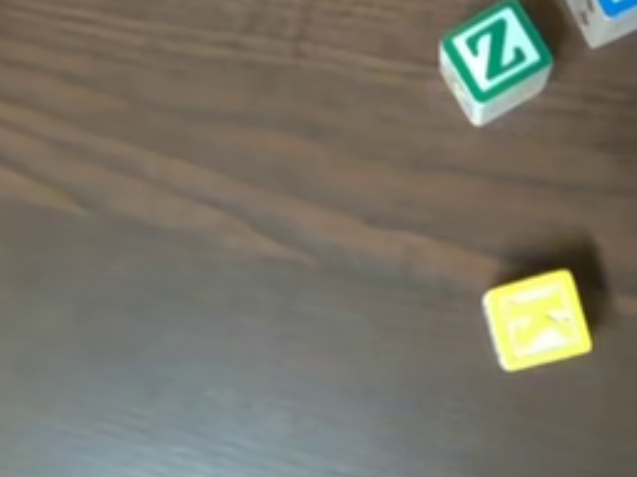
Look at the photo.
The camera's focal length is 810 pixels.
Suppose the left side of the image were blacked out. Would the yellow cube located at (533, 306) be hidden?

No.

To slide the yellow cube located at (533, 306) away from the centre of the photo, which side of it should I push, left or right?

Left.

